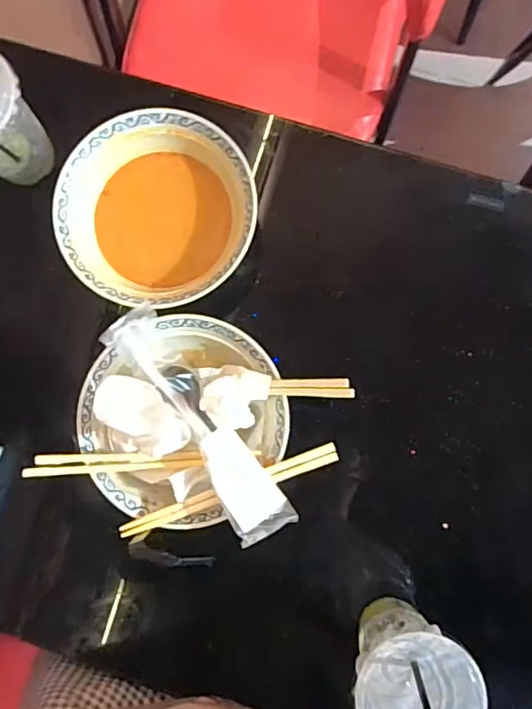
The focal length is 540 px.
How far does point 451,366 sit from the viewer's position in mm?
567

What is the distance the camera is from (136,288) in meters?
0.51

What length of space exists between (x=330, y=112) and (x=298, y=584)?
0.75 metres

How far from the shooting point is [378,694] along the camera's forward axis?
402 mm

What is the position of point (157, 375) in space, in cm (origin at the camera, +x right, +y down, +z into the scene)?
(-9.3, 1.8, 45.9)

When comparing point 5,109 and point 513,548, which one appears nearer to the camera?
point 5,109

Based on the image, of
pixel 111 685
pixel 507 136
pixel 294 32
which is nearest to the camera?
pixel 111 685

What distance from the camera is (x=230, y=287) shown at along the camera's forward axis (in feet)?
2.03

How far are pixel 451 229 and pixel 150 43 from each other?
683mm

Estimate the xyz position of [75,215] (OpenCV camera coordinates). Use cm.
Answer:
(-18.2, -13.2, 51.2)

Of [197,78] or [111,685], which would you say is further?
[197,78]

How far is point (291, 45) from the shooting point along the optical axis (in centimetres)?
92.8

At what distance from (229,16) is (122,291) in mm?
696

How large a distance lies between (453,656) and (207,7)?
102.4 cm

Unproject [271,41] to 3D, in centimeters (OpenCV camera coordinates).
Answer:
(0.9, -54.5, 93.2)

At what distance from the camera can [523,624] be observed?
0.53 meters

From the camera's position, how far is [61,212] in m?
0.50

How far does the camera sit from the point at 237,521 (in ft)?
1.44

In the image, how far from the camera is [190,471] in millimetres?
460

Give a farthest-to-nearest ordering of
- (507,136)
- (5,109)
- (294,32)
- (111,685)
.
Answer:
(507,136) → (294,32) → (111,685) → (5,109)

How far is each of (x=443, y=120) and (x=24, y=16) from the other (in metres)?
1.13

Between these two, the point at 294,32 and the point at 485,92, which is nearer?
the point at 294,32

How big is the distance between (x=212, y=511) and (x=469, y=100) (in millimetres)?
1354
